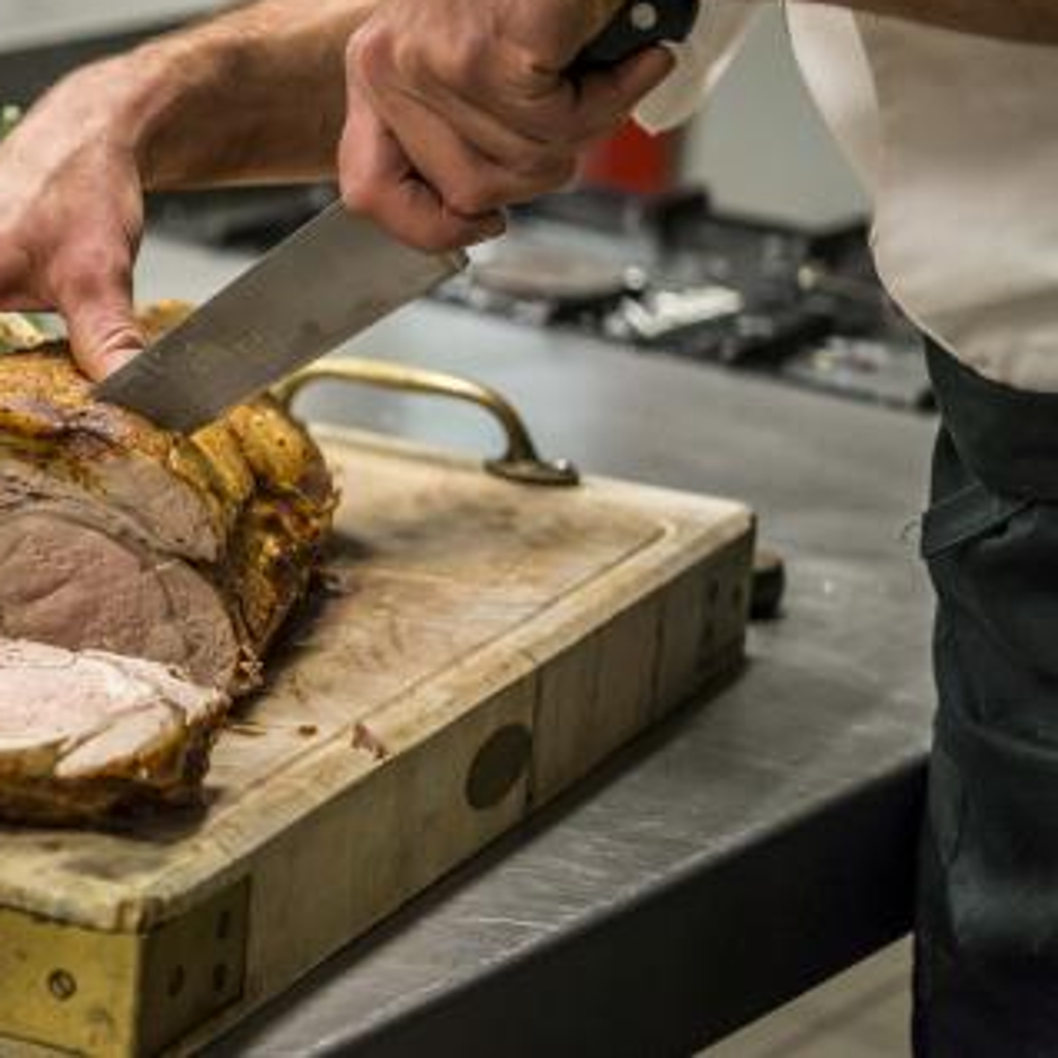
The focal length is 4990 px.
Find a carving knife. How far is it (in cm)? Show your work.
Location: (331, 274)
Endpoints: (144, 414), (697, 1)
Apparent span = sqrt((697 - 144)^2 + (414 - 1)^2) = 690 px
Physical span: about 24.7 cm
Distance from the camera = focal length * physical span / apparent span = 4990 * 24.7 / 690 = 178.6 cm
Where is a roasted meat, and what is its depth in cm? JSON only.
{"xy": [88, 520], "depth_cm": 172.6}
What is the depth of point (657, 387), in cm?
233.4
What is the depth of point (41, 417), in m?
1.740
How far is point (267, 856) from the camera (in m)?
1.590
